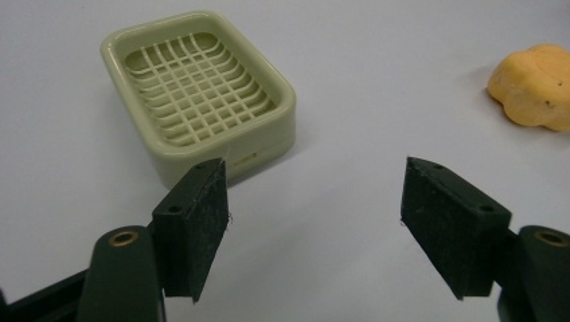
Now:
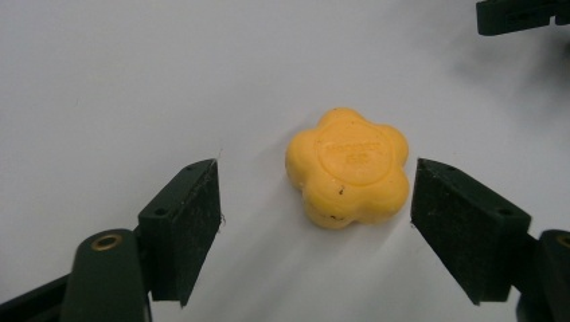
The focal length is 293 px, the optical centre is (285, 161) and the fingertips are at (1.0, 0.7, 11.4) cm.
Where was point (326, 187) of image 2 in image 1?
[545, 80]
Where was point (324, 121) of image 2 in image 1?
[535, 49]
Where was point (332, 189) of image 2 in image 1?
[551, 82]
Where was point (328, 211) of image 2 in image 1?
[545, 97]
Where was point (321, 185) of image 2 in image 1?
[541, 79]
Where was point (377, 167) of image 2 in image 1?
out of view
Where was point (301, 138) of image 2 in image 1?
[520, 53]
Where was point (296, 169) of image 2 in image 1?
[514, 73]
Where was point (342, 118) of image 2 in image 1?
[551, 48]
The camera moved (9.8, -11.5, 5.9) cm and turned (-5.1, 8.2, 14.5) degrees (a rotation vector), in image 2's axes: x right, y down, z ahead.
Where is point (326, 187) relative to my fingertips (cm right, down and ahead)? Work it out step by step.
Same point in image 1: (545, 80)
Lens distortion: small
Corrected for the turn = (545, 80) rotated by (5.1, -8.2, -14.5) degrees = (457, 7)
Disparity in y = 7 − 187 = -180 px
Pixels from centre = 7 − 161 = -154 px
Depth = (focal length × move down − pixels from centre × move ahead) / disparity = (293 × (-11.5) − (-154) × 5.9) / (-180) = (-3369.5 − (-908.6)) / (-180) = -2460.9 / (-180) = 13.7 cm
Right of the camera = (x − centre x) × depth / focal length = (326 − 285) × 13.7 / 293 = 1.9 cm
Down from the camera = (y − centre y) × depth / focal length = (187 − 161) × 13.7 / 293 = 1.2 cm
From the fingertips = (right, down, depth) − fingertips = (1.9, 1.2, 13.7) − (1.0, 0.7, 11.4) = (0.9, 0.5, 2.3) cm
Would the fingertips close on that exact spot? no
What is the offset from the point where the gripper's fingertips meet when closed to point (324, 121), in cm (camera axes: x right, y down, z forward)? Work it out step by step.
Same point in image 1: (535, 49)
Lens distortion: small
Corrected for the turn = (535, 49) rotated by (5.1, -8.2, -14.5) degrees = (444, -21)
Disparity in y = -21 − 121 = -142 px
Pixels from centre = -21 − 161 = -182 px
Depth = (focal length × move down − pixels from centre × move ahead) / disparity = (293 × (-11.5) − (-182) × 5.9) / (-142) = (-3369.5 − (-1073.8)) / (-142) = -2295.7 / (-142) = 16.2 cm
Right of the camera = (x − centre x) × depth / focal length = (324 − 285) × 16.2 / 293 = 2.2 cm
Down from the camera = (y − centre y) × depth / focal length = (121 − 161) × 16.2 / 293 = -2.2 cm
From the fingertips = (right, down, depth) − fingertips = (2.2, -2.2, 16.2) − (1.0, 0.7, 11.4) = (1.2, -2.9, 4.8) cm
Would the fingertips close on that exact spot? no
